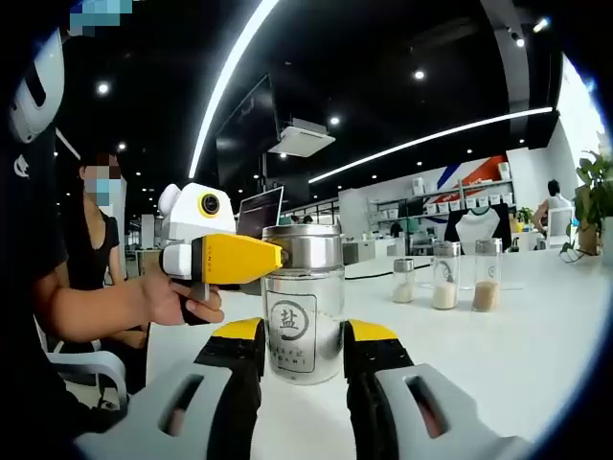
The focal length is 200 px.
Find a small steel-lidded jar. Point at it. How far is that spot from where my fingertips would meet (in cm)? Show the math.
Where the fingertips would meet: pixel (321, 312), depth ≈ 12.8 cm
Small steel-lidded jar: pixel (303, 294), depth ≈ 9.1 cm
Forward = object depth - fingertip depth = 9.1 - 12.8 = -3.7 cm
Right of the fingertips ≈ -1.2 cm
Down from the fingertips ≈ -2.5 cm
Total distance = sqrt(forward^2 + right^2 + down^2) = sqrt((-3.7)^2 + (-1.2)^2 + (-2.5)^2) = 4.6 cm
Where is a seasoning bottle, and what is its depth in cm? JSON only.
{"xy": [445, 289], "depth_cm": 27.8}
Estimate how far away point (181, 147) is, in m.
3.339
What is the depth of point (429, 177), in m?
4.597
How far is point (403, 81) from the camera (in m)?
2.047
